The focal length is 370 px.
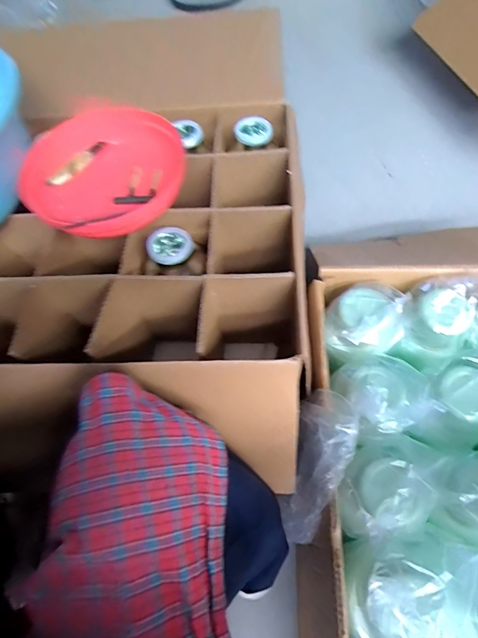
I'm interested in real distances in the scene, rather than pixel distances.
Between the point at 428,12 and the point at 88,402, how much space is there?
1587 millimetres

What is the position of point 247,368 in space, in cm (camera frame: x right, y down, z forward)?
(0.9, 5.5, 41.0)

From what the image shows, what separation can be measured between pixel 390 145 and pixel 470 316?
2.284ft

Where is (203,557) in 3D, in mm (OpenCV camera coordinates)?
(-30, 199, 309)

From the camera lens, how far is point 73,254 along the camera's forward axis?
52.5 cm

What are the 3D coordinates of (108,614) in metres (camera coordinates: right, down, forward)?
(-0.093, 0.211, 0.265)

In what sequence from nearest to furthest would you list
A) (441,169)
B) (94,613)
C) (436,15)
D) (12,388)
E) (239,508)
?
(94,613) < (239,508) < (12,388) < (441,169) < (436,15)

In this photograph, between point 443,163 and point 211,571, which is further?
point 443,163

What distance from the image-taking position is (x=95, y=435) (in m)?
0.311

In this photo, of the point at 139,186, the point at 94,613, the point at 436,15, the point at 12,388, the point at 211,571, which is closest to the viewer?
the point at 94,613

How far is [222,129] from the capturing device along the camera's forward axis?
23.52 inches

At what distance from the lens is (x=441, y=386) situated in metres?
0.526

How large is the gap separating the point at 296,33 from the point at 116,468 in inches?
57.17

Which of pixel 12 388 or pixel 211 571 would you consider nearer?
pixel 211 571

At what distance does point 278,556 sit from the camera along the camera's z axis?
0.506m

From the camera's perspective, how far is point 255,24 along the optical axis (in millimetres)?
752

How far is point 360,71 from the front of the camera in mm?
1195

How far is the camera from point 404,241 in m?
0.780

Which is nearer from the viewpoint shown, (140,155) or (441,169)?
(140,155)

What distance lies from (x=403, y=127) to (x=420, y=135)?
54 millimetres

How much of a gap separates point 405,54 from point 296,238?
1.203 m

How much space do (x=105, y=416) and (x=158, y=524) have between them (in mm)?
97

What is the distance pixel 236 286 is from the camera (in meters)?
0.471
